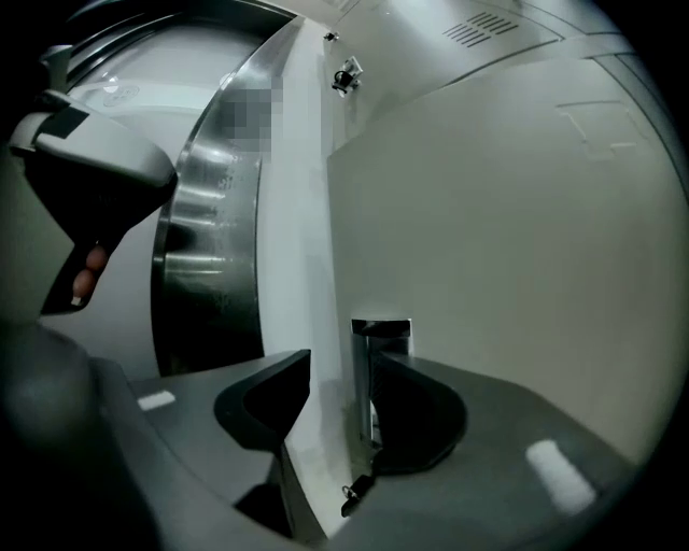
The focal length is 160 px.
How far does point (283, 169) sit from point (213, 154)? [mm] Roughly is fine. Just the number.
77
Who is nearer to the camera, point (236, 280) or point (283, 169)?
point (236, 280)
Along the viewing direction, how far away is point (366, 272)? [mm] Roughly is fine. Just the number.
156
